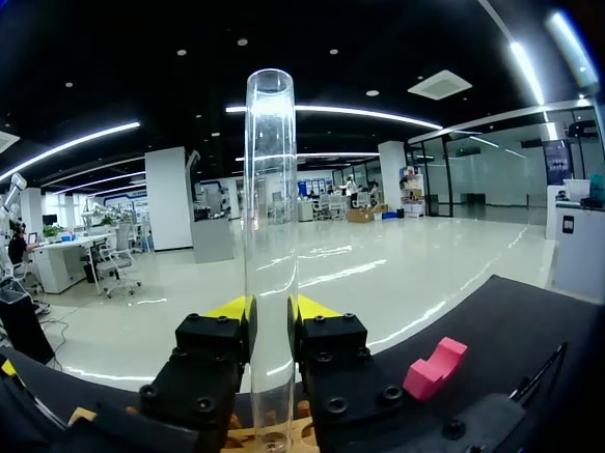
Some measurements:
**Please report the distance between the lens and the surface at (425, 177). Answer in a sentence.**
Measured from the camera, the surface at (425, 177) is 5.46 m away.

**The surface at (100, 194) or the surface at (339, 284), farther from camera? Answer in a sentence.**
From the camera's viewpoint, the farther of the surface at (100, 194) and the surface at (339, 284) is the surface at (100, 194).

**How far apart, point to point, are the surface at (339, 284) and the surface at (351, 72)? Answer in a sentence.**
The Euclidean distance from the surface at (339, 284) to the surface at (351, 72) measures 3.30 m.

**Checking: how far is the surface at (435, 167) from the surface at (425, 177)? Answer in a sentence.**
Taking depth into account, the surface at (435, 167) and the surface at (425, 177) are 0.43 m apart.

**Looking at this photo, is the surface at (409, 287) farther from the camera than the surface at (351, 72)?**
No.

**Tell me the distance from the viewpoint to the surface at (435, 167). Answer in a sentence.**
Measured from the camera, the surface at (435, 167) is 5.15 m away.

